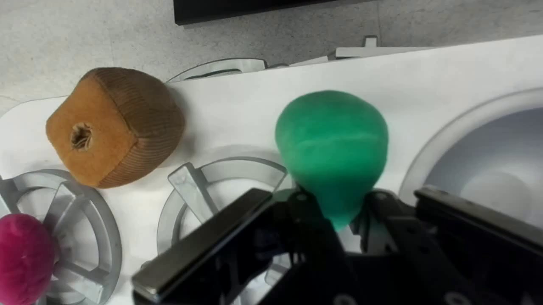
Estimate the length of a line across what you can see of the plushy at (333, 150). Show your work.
Real size ~ 4.9 cm
Opposite edges: (296, 182), (380, 112)
Size in the image = sqrt((380 - 296)**2 + (182 - 112)**2) = 109 px
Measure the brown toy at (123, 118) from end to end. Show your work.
Real size ~ 8.6 cm
Opposite edges: (72, 175), (159, 79)
Size in the image = sqrt((159 - 72)**2 + (175 - 79)**2) = 130 px
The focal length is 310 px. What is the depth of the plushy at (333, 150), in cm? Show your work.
Distance = focal length * real size / size in the image = 310 * 4.9 / 109 = 13.9 cm
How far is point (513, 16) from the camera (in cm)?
55.2
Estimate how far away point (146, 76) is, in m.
0.222
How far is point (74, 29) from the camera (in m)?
0.769
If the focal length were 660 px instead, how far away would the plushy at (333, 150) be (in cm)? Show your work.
Distance = focal length * real size / size in the image = 660 * 4.9 / 109 = 29.7 cm
